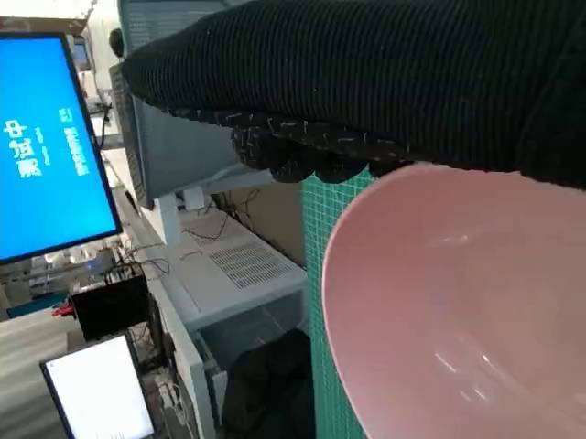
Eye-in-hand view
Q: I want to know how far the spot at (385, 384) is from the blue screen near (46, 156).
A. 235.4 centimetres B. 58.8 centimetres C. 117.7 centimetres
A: C.
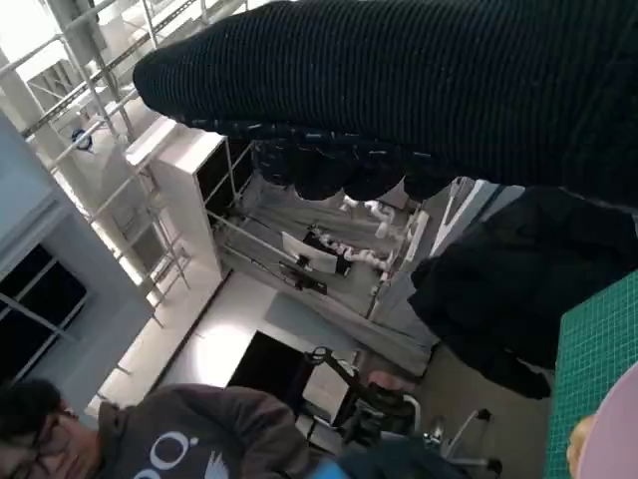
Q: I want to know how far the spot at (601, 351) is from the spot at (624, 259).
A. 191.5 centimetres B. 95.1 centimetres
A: B.
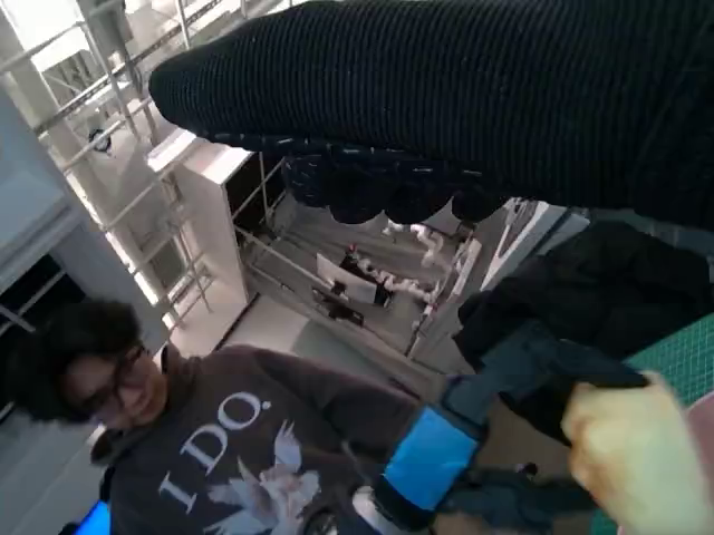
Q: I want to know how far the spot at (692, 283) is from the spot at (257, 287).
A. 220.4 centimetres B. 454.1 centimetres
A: B.
